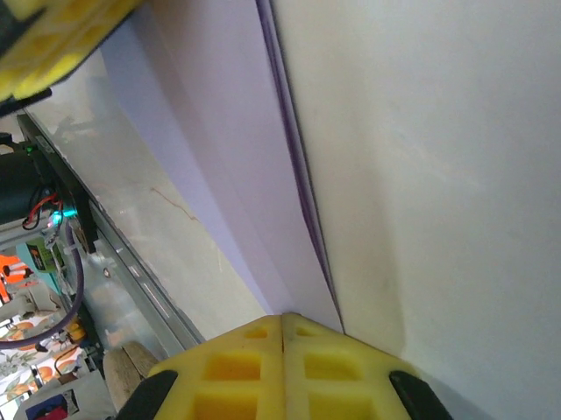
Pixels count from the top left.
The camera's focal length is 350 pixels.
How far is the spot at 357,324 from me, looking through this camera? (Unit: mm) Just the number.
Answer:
74
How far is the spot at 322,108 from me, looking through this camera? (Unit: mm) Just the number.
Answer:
60
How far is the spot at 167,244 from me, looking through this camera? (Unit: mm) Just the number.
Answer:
155
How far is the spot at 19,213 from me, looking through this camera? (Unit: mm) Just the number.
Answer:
314
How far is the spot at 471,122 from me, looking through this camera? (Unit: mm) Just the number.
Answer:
43
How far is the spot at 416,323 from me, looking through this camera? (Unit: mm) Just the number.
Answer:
61
